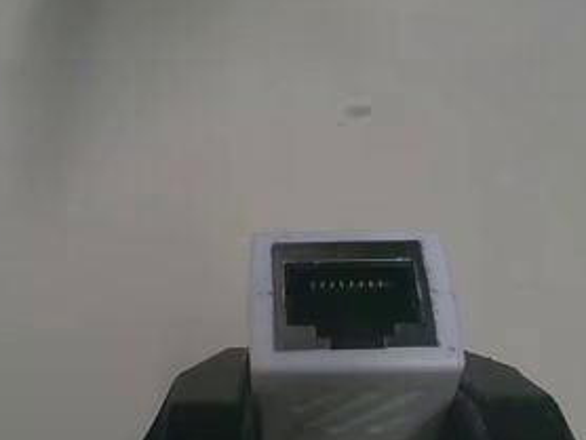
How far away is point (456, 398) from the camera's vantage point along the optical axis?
3.23 inches

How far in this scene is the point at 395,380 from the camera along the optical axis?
8.1cm

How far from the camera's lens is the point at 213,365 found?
8.6 centimetres

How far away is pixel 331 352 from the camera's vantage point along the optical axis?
8.1 cm

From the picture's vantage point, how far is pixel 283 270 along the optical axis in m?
0.087

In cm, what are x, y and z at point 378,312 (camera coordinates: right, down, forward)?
(0.9, 0.9, 8.4)

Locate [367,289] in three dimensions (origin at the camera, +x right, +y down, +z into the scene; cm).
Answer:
(0.8, 0.7, 8.6)

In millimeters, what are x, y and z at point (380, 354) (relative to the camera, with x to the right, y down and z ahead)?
(8, 13, 81)

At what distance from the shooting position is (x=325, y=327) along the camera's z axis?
0.082 m

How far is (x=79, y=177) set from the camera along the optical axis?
0.162m

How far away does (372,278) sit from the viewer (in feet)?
0.284

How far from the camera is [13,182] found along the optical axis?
0.528 ft
